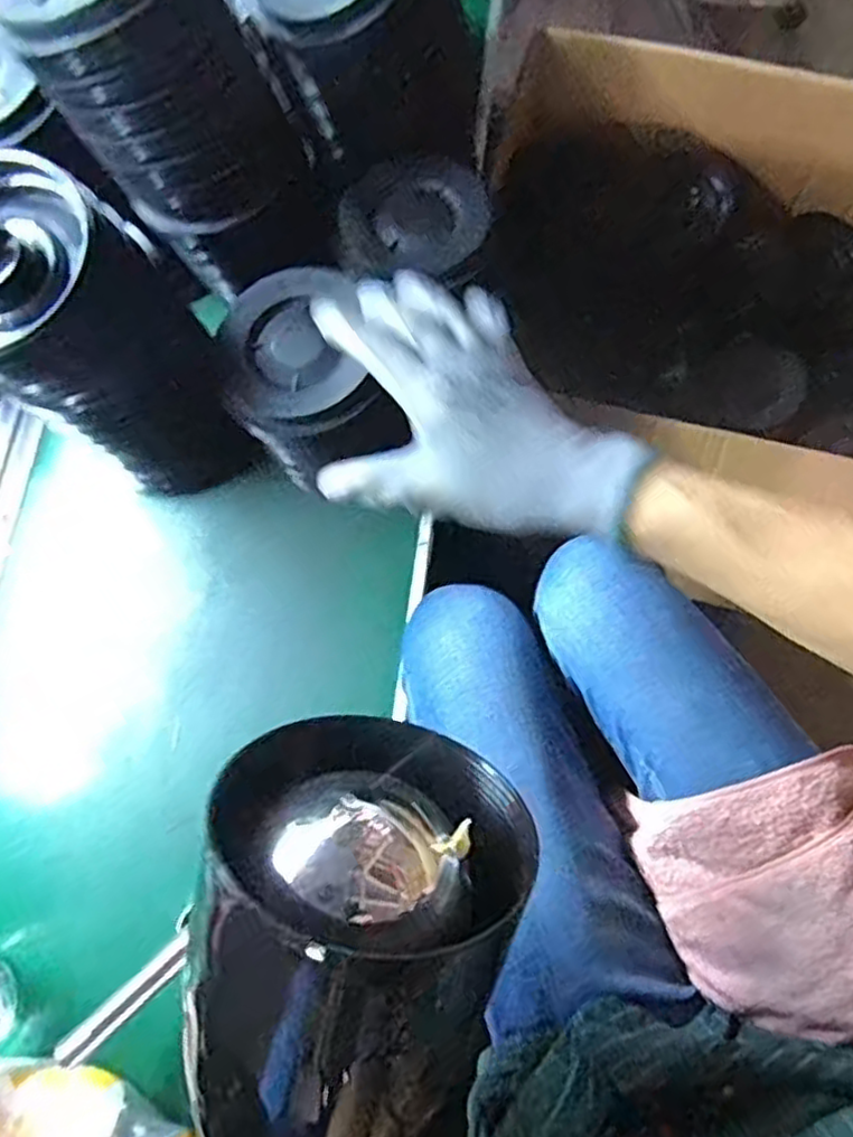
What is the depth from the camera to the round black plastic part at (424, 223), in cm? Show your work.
Edges: (336, 223), (493, 223)
Real size parallel to the image plane ≈ 11.4 cm
Size in the image = 493 - 336 = 157 px
Focal length ≈ 760 px
Distance from the camera = focal length × real size / size in the image = 760 × 11.4 / 157 = 55.2 cm
